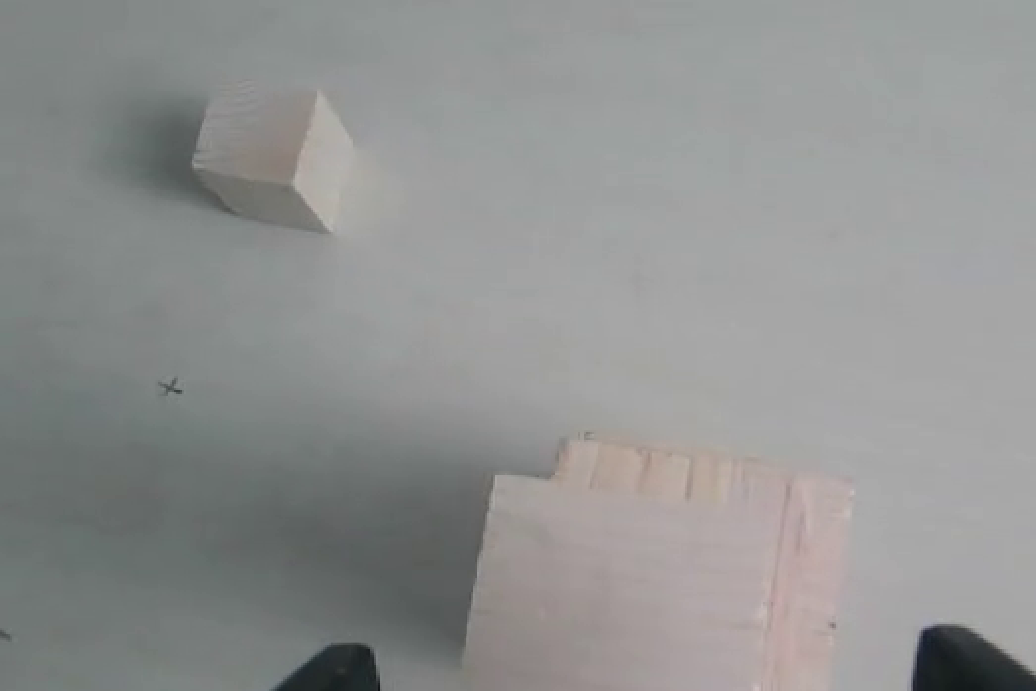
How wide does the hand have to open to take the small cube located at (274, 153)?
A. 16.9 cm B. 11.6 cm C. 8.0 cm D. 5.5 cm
D
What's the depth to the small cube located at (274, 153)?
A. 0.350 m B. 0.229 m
A
